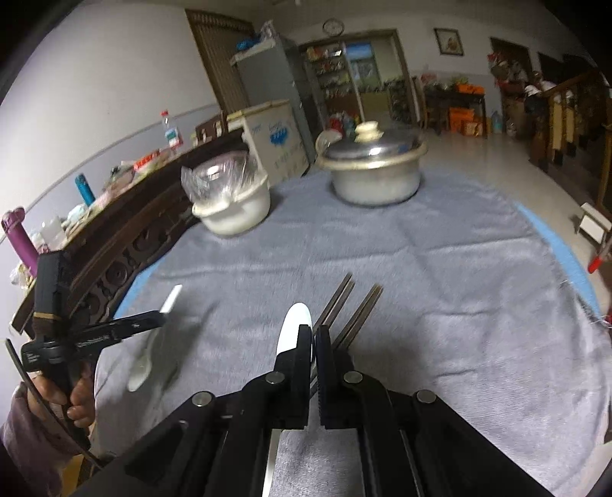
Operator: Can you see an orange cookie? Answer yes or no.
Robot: no
Operator: In terms of distance from the camera, does the surface at 319,75 exceed the surface at 444,135? Answer yes or no.
Robot: yes
Operator: Give the pixel coordinates of any chopsticks.
Robot: 362,315
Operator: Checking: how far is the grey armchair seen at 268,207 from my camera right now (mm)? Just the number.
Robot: grey armchair not found
